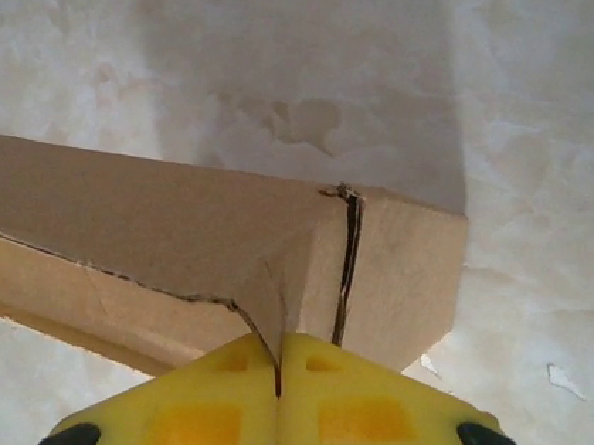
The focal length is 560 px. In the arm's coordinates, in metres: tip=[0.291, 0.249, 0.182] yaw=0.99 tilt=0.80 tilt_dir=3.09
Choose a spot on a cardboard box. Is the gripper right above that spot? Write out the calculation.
Cardboard box: pixel (141, 261)
Where the gripper would land: (384, 331)
Offset right in the image ≈ -0.020 m
Offset up in the image ≈ 0.017 m
Image right, in the arm's axes = (cos(yaw), sin(yaw)) = (cos(0.99), sin(0.99)) = (0.549, 0.836)
Image up, in the arm's axes = (-sin(yaw), cos(yaw)) = (-0.836, 0.549)
Move = offset right · image right + offset up · image up = -0.020 · (0.549, 0.836) + 0.017 · (-0.836, 0.549) = (-0.025, -0.007) m
Target = tip + move = (0.291, 0.249) + (-0.025, -0.007) = (0.266, 0.242) m
Distance to move = √((-0.025)² + (-0.007)²) = 0.026 m
Lined up (within 0.02 m)? 0.026 ≥ 0.02, so no
